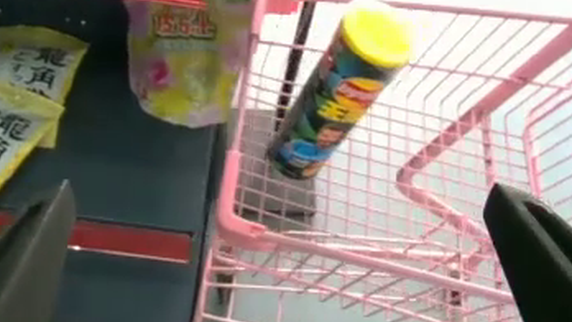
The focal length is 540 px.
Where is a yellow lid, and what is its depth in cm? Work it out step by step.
Position in the image: (375, 28)
Edge pixels: (342, 35), (410, 35)
Size in the image = 410 - 342 = 68 px
Actual size ~ 5.8 cm
Depth = focal length * actual size / size in the image = 540 * 5.8 / 68 = 46.1 cm
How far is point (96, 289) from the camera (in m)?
1.036
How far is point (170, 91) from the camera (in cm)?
70.6
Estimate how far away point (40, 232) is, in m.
0.103
